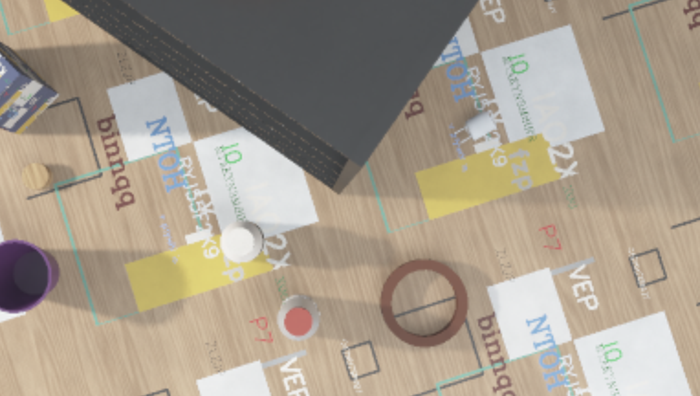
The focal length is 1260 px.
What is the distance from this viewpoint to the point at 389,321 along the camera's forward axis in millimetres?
1434

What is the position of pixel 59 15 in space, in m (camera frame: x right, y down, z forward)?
(-0.338, -0.212, 1.454)

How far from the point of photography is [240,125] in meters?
1.45

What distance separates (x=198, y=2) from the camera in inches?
31.22

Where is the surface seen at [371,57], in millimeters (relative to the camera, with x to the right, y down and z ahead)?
(13, -89, 796)

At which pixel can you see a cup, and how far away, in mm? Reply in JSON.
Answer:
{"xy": [17, 275], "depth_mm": 1442}

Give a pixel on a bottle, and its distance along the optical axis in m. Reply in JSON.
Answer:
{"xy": [242, 241], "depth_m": 1.353}

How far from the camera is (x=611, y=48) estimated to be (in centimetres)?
147.4

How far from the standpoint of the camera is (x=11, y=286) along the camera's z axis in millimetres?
1425

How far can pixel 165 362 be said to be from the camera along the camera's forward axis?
1.45 metres

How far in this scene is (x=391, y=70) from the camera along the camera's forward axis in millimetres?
796

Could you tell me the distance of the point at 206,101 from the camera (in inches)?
57.24
